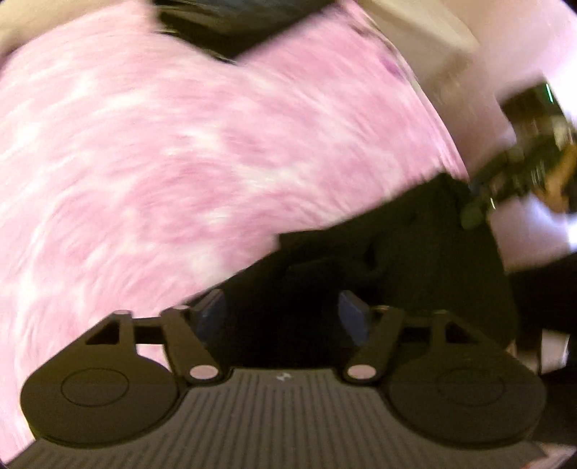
Tell me the distance from the camera to pixel (253,201). [cm] Answer in JSON.

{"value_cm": 28.9}

How much more distant from the viewpoint is pixel (178,19) than pixel (205,251), in cm? Answer in JSON.

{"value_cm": 8.3}

Could you check which is nearer to the camera, pixel (188,372) or pixel (182,257)? Answer in JSON.

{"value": "pixel (188,372)"}

From the camera, how far is pixel (216,156), in cm? Answer in JSON.

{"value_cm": 29.7}

What's the 3D distance pixel (178,19) to pixel (188,372), in cm? Answer in JSON.

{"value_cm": 56.2}

